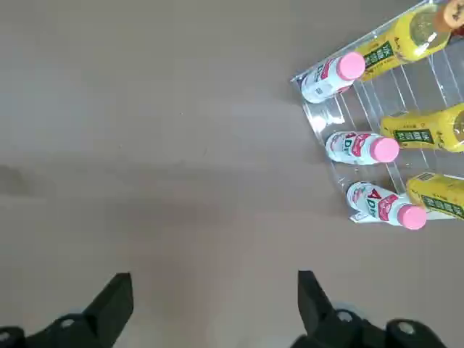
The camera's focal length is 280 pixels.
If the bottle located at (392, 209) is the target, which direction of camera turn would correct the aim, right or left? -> right
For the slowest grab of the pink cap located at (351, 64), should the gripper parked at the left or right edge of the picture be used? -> left
